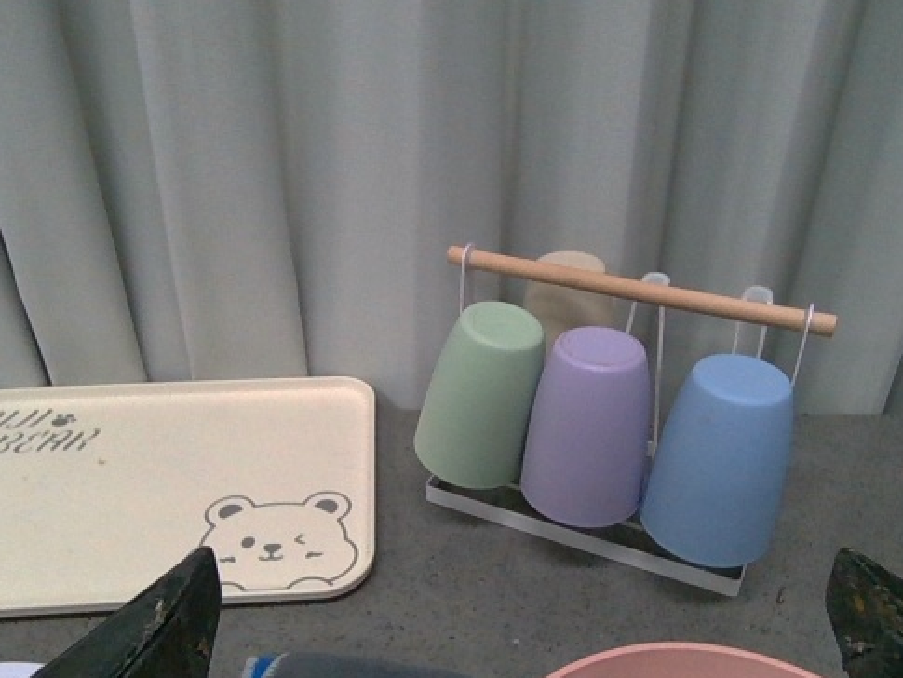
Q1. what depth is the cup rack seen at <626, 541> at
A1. roughly 50.2 cm

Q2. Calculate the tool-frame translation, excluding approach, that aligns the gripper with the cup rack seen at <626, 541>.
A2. right 11.2 cm / down 26.4 cm

